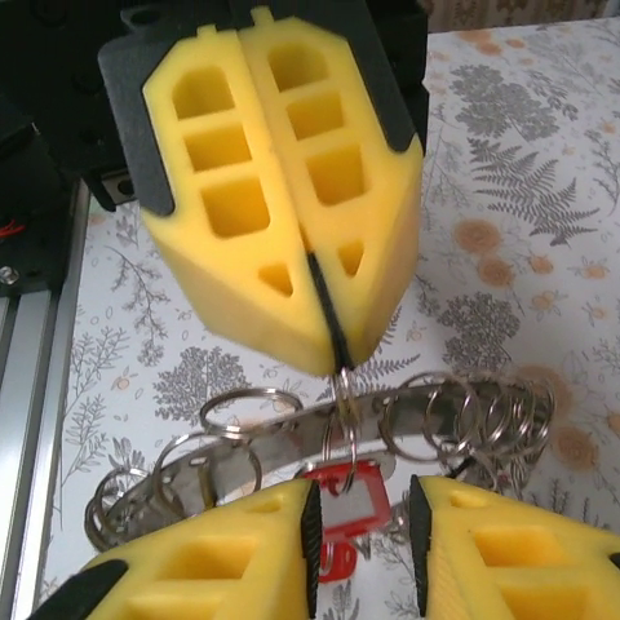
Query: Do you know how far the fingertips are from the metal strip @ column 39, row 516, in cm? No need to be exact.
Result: 28
